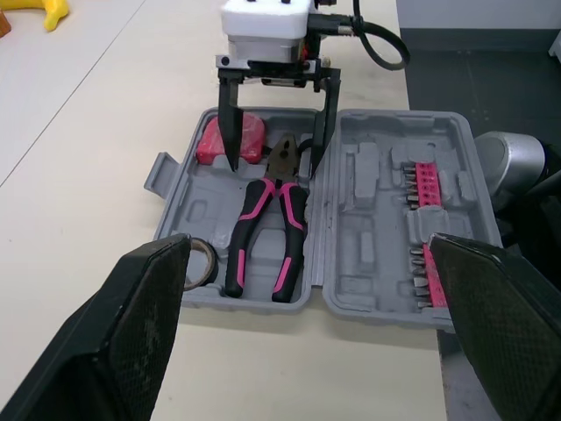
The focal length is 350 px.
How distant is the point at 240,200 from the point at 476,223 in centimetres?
18.0

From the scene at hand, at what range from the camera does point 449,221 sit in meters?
0.259

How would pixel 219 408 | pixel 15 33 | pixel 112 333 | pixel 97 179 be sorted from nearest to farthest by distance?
pixel 112 333 < pixel 219 408 < pixel 97 179 < pixel 15 33

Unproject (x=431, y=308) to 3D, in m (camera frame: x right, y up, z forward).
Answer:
(0.092, -0.060, 0.213)

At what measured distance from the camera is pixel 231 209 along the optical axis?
10.97 inches

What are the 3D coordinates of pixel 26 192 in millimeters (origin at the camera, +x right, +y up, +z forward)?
(-240, 18, 321)

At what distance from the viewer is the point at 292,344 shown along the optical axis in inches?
8.78

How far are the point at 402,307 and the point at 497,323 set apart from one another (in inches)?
6.48

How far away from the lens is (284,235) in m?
0.265

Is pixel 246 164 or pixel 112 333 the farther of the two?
pixel 246 164

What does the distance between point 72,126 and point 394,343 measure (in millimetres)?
383

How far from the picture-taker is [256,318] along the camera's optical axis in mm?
234

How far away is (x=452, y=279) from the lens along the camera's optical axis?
0.091 m

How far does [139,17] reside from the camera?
51.6 centimetres

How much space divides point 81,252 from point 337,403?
0.223 m

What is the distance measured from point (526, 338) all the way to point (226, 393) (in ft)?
0.613

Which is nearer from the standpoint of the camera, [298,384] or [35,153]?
[298,384]

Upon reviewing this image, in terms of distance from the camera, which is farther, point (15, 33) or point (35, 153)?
point (15, 33)

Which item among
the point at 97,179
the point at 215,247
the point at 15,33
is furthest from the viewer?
the point at 15,33

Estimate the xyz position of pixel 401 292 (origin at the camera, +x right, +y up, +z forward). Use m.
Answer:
(0.081, -0.055, 0.234)

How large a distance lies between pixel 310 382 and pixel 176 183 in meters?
0.181

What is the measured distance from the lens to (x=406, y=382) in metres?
0.206

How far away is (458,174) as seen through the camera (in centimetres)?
27.7
